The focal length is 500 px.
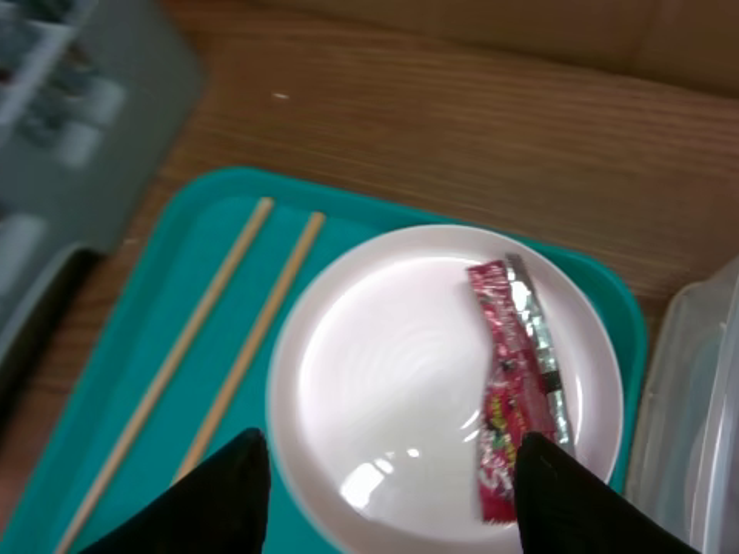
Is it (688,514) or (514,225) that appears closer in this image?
(688,514)

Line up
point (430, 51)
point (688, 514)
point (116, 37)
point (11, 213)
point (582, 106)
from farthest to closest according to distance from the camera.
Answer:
point (430, 51) > point (582, 106) > point (116, 37) > point (11, 213) > point (688, 514)

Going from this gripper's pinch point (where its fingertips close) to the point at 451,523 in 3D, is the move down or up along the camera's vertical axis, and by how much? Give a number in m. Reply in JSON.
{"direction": "down", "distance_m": 0.092}

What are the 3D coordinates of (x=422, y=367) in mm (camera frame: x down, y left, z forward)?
(51, -30, 281)

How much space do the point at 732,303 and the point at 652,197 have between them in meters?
0.142

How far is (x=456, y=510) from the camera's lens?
0.837ft

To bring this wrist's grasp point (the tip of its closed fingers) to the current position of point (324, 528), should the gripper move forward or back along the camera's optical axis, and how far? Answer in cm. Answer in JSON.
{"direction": "forward", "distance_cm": 15.5}

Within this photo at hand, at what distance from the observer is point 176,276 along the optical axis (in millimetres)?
326

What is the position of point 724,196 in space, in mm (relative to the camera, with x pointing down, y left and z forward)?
(-50, -220, 297)

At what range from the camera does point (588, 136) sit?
1.060 feet

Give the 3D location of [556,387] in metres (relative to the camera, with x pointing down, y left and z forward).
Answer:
(0.054, -0.092, 0.242)

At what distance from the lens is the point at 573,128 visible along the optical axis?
326 mm

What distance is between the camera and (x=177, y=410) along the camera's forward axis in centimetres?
29.8

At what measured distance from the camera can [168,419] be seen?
297mm

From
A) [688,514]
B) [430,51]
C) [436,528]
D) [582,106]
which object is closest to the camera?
[688,514]

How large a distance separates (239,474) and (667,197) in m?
0.314

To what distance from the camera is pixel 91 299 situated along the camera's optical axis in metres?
0.334

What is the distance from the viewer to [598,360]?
25.7 centimetres

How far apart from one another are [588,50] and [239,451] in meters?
0.353

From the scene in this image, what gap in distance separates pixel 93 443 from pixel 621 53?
1.364 ft

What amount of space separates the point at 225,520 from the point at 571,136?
12.69 inches

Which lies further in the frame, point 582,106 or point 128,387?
point 582,106

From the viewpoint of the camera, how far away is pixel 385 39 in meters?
0.371

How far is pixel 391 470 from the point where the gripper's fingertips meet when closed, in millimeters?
185

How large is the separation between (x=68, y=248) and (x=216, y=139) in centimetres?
12.2

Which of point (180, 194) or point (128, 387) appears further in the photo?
point (180, 194)

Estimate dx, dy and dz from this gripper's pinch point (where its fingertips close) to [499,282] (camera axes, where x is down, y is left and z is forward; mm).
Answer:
(-32, -66, 168)
